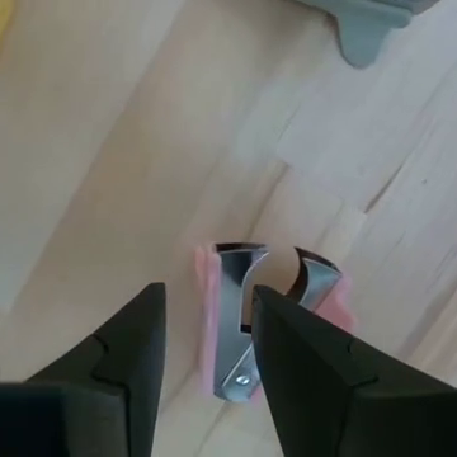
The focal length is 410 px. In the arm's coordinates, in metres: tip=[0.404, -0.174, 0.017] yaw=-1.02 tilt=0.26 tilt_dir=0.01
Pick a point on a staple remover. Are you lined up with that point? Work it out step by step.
Staple remover: at (230, 311)
Spot straight below the gripper: (193, 278)
Offset right in the image: about 0.010 m
Offset up in the image: about -0.010 m
Image right, in the arm's axes = (cos(yaw), sin(yaw)) = (cos(-1.02), sin(-1.02)) = (0.523, -0.852)
Image up, in the arm's axes = (-sin(yaw), cos(yaw)) = (0.852, 0.523)
Move = offset right * image right + offset up * image up = 0.010 * (0.523, -0.852) + (-0.010) * (0.852, 0.523) = (-0.003, -0.014) m
Target = tip + move = (0.404, -0.174) + (-0.003, -0.014) = (0.401, -0.188) m
Length of the move = sqrt((-0.003)^2 + (-0.014)^2) = 0.014 m
Lined up (within 0.02 m)? 0.014 < 0.02, so yes
